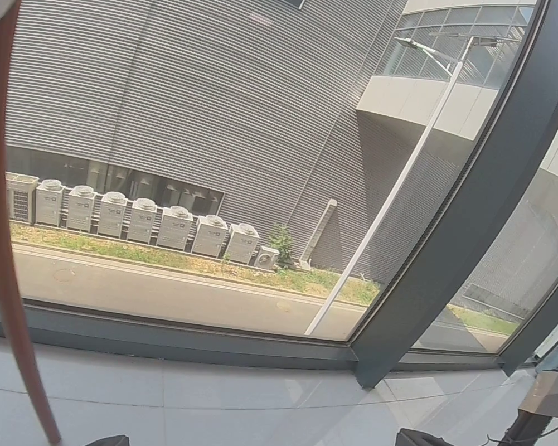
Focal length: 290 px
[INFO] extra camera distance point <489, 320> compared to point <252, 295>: 494 mm
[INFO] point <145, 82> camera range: 479 mm
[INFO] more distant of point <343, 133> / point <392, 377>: point <392, 377>
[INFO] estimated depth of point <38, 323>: 486 mm
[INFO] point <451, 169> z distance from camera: 751 mm
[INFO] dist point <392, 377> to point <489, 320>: 724 mm
